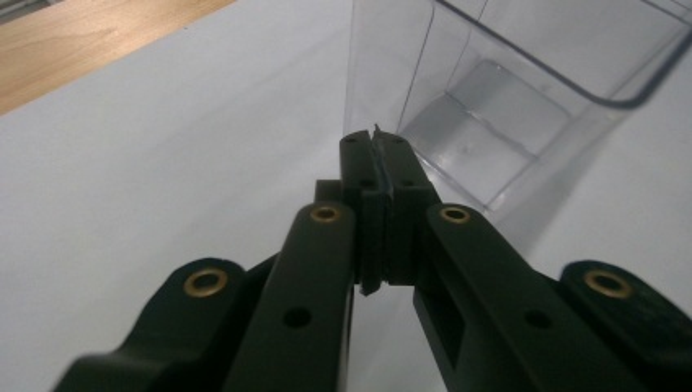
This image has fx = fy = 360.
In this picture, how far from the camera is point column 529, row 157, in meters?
0.174 meters.

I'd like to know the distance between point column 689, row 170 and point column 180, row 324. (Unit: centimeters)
23.4 centimeters.

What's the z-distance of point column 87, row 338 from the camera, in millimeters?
127 millimeters.

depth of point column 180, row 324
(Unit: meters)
0.055 meters.

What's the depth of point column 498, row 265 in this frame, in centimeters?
6.5 centimeters.

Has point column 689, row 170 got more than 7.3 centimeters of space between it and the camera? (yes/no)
Yes.

